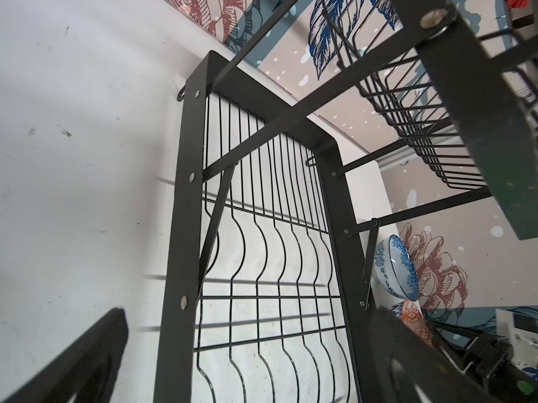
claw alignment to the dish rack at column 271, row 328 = 3.1 cm right, then 18.8 cm down
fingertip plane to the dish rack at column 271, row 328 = 12.2 cm
